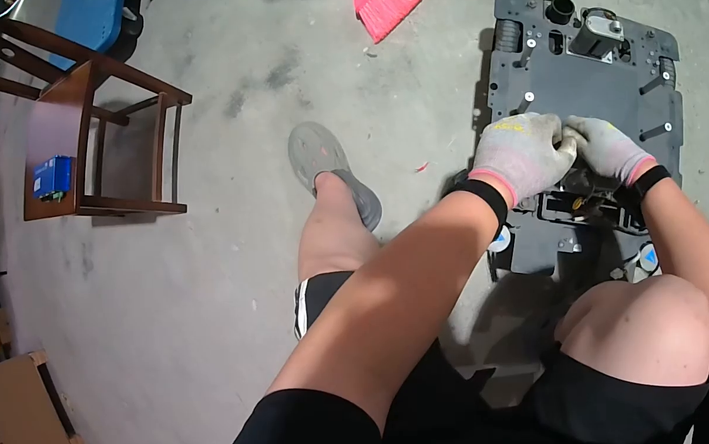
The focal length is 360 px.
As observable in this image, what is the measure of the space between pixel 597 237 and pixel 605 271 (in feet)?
0.232

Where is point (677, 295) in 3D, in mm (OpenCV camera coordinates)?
(291, 67, 225)

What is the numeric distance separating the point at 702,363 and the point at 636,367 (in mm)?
77

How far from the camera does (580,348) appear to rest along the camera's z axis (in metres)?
0.297

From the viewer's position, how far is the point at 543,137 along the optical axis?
13.75 inches

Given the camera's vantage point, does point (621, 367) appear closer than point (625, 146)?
Yes

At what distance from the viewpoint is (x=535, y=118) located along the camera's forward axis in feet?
1.174

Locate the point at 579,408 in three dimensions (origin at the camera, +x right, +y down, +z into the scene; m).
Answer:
(0.207, 0.180, 0.260)

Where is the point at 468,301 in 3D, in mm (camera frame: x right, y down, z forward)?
(260, 185, 793)

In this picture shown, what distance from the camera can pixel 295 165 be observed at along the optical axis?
83.9 cm

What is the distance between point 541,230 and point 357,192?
0.387m

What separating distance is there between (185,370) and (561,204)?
1143mm

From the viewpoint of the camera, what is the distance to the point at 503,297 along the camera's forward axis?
30.03 inches

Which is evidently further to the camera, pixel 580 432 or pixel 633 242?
pixel 633 242

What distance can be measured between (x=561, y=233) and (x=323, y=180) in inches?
19.04

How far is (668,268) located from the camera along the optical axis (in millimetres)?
313

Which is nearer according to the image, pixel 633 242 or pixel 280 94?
pixel 633 242

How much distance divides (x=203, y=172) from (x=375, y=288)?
2.787 ft

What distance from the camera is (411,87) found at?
803mm

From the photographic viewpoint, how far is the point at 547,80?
0.572 meters

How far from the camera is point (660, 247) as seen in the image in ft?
1.063

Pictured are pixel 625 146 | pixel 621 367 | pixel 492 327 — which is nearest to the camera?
pixel 621 367

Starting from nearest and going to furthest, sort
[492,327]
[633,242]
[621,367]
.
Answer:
[621,367], [633,242], [492,327]
